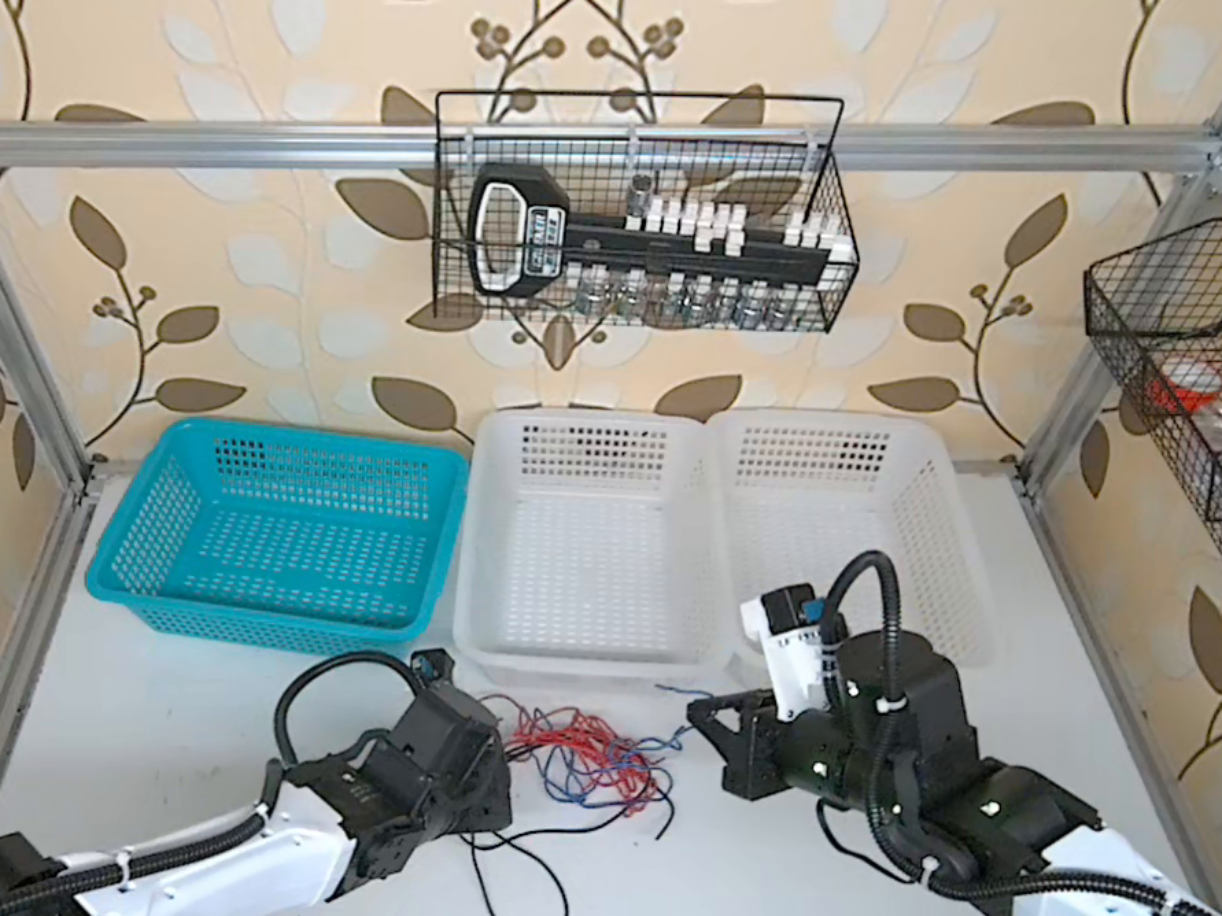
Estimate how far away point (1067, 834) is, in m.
0.55
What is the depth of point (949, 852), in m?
0.57
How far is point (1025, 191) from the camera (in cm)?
97.8
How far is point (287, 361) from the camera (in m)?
1.14
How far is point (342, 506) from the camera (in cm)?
116.2
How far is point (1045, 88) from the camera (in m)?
0.91
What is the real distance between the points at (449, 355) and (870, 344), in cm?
46.8
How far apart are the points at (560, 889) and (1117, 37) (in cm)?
88.6
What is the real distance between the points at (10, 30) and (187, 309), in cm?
29.6
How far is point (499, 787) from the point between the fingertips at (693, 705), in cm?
16.6
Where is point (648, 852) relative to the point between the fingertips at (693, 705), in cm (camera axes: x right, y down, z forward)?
-1.9, 14.7, 11.0
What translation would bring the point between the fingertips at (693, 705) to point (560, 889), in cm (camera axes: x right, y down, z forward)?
-9.9, 17.6, 9.7
